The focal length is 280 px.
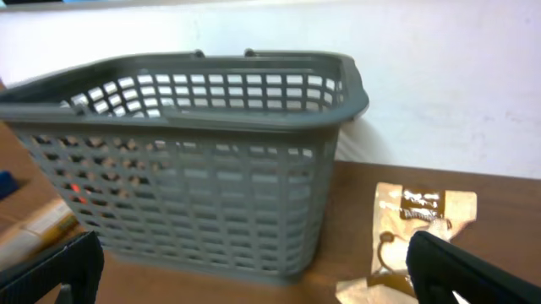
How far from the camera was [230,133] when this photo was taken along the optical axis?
231 millimetres

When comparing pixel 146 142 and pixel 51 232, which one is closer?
pixel 146 142

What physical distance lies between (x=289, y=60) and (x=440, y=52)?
30.1cm

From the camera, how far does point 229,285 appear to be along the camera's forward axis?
0.389 meters

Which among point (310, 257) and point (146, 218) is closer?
point (146, 218)

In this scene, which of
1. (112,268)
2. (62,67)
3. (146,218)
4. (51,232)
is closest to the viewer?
(146,218)

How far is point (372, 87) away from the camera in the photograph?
22.83 inches

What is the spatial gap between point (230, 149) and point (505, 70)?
0.555m

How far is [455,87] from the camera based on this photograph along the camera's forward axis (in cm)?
53.7

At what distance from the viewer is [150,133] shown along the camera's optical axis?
0.252 meters

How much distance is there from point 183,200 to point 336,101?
0.245 metres

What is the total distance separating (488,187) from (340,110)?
1.726 ft

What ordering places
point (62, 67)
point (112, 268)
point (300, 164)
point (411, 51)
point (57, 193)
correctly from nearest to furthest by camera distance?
point (300, 164) → point (112, 268) → point (411, 51) → point (57, 193) → point (62, 67)

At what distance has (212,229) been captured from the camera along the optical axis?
330mm

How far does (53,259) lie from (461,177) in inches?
27.74

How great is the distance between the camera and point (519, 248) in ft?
1.393

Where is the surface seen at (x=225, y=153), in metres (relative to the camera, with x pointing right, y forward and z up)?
(-0.039, 0.254, -0.002)

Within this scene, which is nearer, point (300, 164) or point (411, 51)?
point (300, 164)

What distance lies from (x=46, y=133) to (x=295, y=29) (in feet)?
1.526

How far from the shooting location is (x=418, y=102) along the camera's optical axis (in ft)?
1.869

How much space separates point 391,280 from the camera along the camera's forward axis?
0.331 meters

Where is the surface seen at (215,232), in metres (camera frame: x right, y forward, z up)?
(-0.063, 0.324, -0.097)

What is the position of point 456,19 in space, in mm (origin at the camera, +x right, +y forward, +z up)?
(335, 485, 234)
